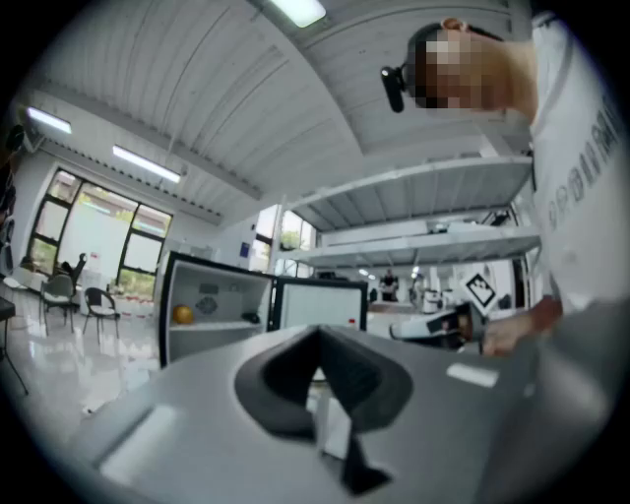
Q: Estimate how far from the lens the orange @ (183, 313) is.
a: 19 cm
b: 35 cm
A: b
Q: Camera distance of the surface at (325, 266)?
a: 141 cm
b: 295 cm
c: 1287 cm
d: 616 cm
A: a
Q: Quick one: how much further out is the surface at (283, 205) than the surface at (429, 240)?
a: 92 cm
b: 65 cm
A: b
